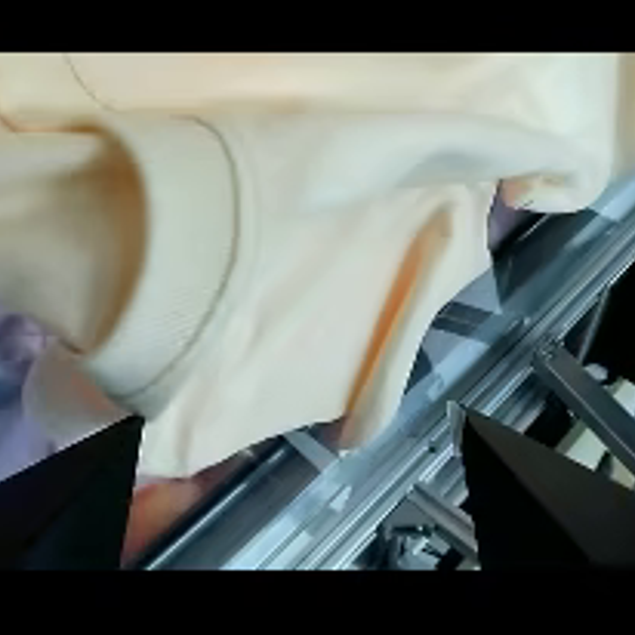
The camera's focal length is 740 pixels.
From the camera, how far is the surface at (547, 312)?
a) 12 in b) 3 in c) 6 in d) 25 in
d

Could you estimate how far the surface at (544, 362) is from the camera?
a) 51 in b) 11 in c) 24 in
c

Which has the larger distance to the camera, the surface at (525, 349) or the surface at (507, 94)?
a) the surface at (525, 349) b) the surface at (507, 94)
a

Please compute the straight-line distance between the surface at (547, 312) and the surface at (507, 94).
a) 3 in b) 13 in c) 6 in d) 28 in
b

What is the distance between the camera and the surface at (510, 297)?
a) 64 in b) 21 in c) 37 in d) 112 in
b

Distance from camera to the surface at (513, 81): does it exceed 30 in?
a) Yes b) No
b

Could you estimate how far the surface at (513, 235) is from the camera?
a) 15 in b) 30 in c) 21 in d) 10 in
c

